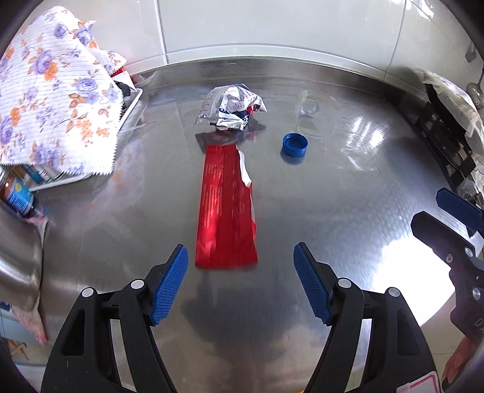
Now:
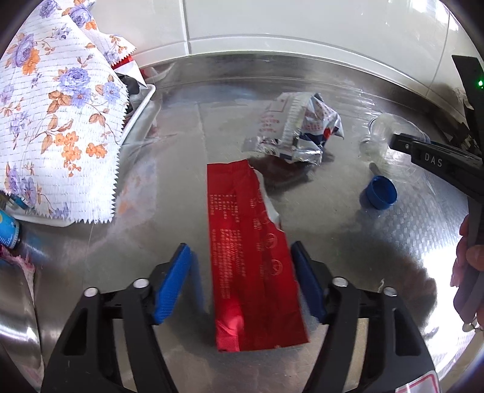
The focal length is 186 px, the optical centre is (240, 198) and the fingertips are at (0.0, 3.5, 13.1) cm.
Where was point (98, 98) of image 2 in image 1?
[104, 99]
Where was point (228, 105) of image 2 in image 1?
[194, 100]
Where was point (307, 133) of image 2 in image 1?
[235, 111]
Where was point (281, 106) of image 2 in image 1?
[211, 95]
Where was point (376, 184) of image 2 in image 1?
[292, 140]
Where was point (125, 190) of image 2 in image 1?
[120, 160]
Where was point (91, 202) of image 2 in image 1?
[98, 162]
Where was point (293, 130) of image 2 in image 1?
[216, 108]
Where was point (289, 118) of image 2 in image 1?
[214, 101]
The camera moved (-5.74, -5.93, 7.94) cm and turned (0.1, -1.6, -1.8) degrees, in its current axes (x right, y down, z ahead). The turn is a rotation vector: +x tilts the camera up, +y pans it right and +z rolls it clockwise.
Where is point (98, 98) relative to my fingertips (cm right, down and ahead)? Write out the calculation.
Match in image 1: (104, 99)
Lens distortion: too large to triangulate
Depth by eye ≈ 12.8 cm
Right of the camera ≈ -14.6 cm
Down from the camera ≈ -10.3 cm
From the fingertips = (right, down, depth) − fingertips = (-14.6, -10.3, 12.8) − (0.0, 3.5, 13.1) = (-14.6, -13.8, -0.3) cm
If I closed now, would that point be between the fingertips? no
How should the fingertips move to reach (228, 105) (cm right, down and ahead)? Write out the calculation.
Match in image 1: (194, 100)
Lens distortion: too large to triangulate
Depth by eye ≈ 22.5 cm
Right of the camera ≈ -1.6 cm
Down from the camera ≈ -12.3 cm
From the fingertips = (right, down, depth) − fingertips = (-1.6, -12.3, 22.5) − (0.0, 3.5, 13.1) = (-1.6, -15.8, 9.4) cm
If I closed now, would that point be between the fingertips? no
